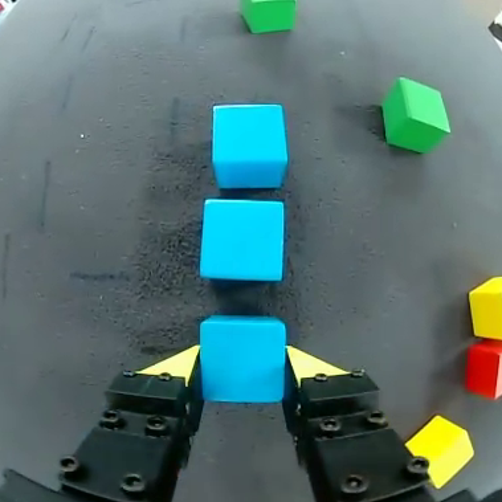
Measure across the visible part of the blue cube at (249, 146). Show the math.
Physical size ≈ 3.0 cm
Edges: (213, 146), (286, 146)
Apparent size = 286 − 213 = 73 px
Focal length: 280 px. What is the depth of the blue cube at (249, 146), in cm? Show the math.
Distance from the camera = focal length × physical size ÷ apparent size = 280 × 3.0 ÷ 73 = 11.5 cm
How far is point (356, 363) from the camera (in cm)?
12.4
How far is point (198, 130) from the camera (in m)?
0.142
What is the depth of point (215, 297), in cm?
12.9
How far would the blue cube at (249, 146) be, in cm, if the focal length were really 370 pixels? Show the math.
Distance from the camera = focal length × physical size ÷ apparent size = 370 × 3.0 ÷ 73 = 15.2 cm
